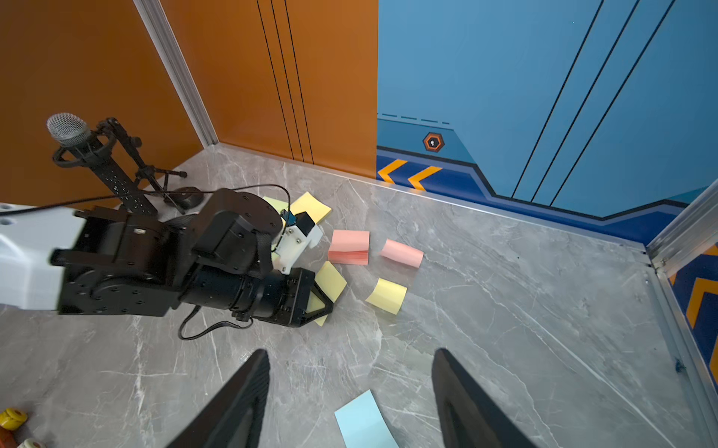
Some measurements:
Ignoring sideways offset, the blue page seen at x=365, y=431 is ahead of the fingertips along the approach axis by 10 centimetres.
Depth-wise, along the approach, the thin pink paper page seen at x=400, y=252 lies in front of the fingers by 34 centimetres.
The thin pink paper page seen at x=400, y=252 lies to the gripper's right.
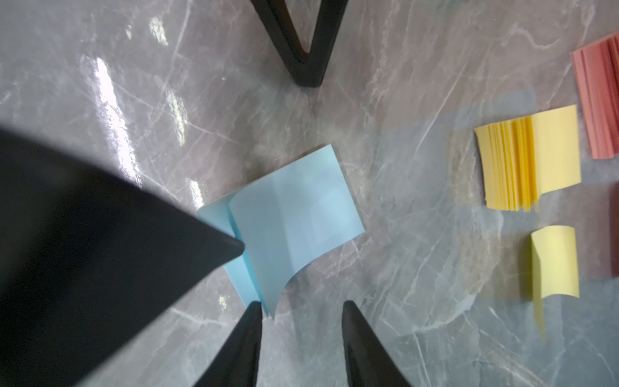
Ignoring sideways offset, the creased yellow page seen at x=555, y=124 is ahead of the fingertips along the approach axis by 9 centimetres.
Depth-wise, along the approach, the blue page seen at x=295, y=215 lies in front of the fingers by 4 centimetres.
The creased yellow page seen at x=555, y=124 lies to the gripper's right.
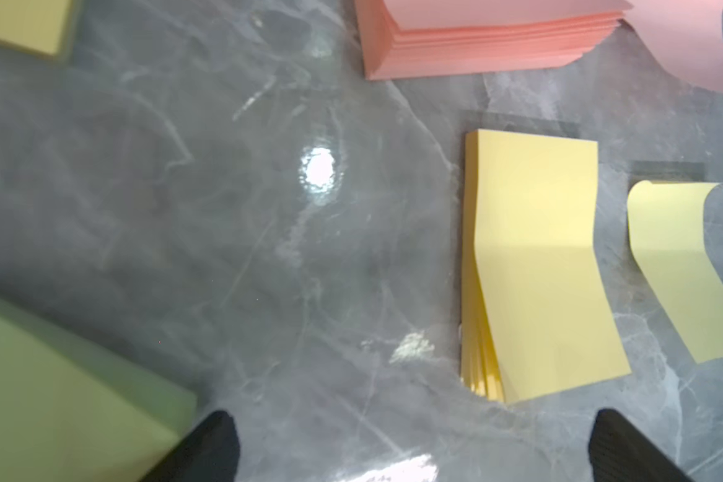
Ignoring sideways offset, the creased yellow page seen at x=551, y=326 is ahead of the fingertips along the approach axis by 4 centimetres.
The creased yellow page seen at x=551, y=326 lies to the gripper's right.
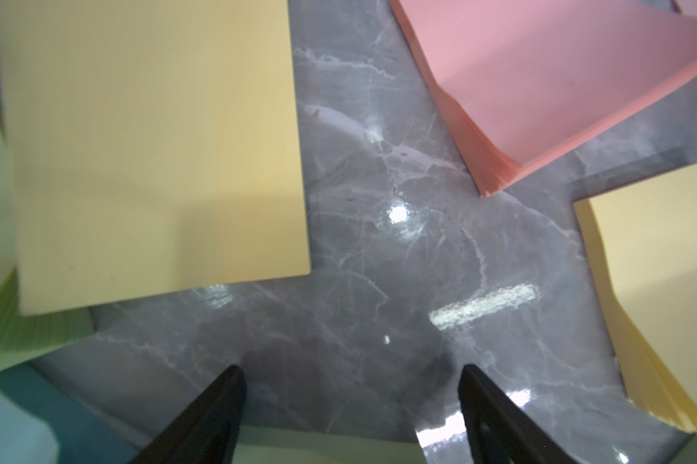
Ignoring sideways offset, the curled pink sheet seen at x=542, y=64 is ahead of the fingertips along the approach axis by 5 centimetres.
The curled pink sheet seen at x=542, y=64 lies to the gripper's right.
